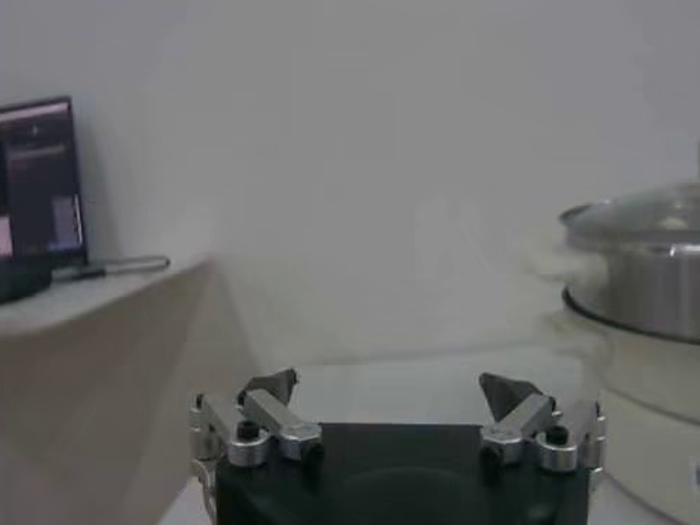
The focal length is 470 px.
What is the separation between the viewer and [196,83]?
0.713 m

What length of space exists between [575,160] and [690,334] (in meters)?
0.411

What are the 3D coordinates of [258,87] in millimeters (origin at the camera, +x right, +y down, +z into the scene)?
(-134, -257, 699)

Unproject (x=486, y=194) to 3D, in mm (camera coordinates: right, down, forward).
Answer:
(198, -97, 669)

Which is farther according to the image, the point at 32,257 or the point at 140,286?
the point at 32,257

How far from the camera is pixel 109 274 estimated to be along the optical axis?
23.50 inches

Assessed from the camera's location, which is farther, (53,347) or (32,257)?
(53,347)

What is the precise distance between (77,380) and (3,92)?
19.06 inches

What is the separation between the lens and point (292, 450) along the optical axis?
5.94 inches

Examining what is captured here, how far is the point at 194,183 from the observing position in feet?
2.424

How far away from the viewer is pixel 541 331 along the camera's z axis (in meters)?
0.686

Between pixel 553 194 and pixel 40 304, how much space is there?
634mm

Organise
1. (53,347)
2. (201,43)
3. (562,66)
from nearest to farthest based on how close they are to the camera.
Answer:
1. (562,66)
2. (201,43)
3. (53,347)

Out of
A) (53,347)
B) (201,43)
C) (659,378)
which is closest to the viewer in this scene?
(659,378)

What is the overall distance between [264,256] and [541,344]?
1.449 ft

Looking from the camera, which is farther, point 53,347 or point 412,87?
point 53,347

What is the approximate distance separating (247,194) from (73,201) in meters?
0.265

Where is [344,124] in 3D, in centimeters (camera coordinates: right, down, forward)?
(-0.7, -20.0, 68.7)

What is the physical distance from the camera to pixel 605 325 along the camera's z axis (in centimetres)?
34.1

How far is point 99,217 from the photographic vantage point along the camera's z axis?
2.536 ft

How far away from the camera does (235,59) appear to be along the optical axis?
2.290 feet

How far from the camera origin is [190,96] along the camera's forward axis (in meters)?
0.718

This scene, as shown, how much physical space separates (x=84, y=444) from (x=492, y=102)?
34.96 inches
